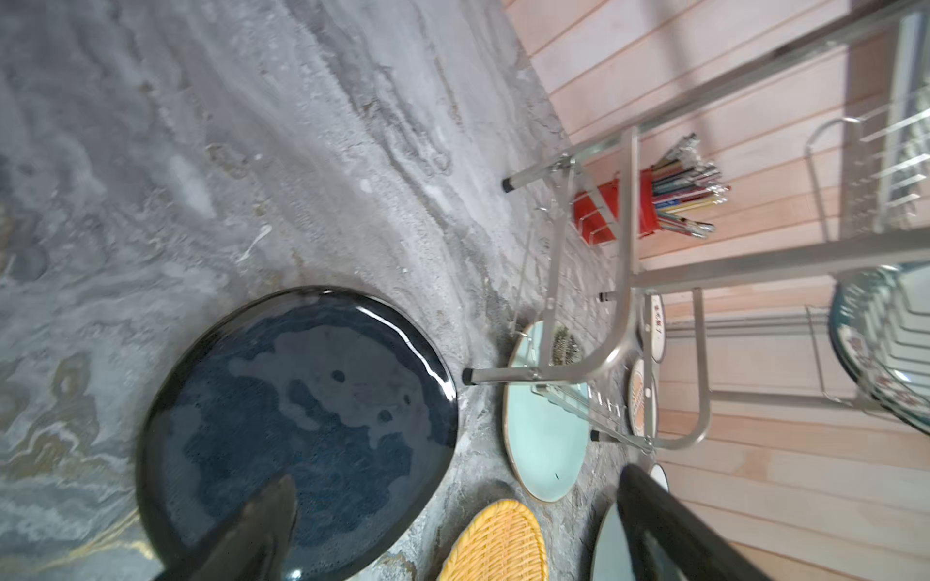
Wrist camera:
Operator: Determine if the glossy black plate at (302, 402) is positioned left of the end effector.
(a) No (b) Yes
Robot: b
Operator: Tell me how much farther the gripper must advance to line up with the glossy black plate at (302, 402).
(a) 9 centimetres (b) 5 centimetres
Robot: a
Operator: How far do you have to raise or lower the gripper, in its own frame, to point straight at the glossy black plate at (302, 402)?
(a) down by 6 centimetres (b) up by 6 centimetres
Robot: a
